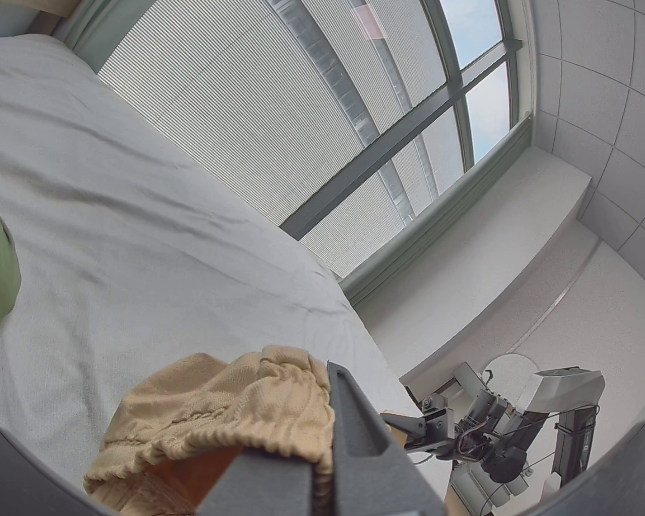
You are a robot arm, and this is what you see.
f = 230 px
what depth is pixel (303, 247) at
153 centimeters
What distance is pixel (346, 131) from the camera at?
132 centimeters
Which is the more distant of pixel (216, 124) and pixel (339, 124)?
Pixel (339, 124)
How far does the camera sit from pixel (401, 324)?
201 centimeters
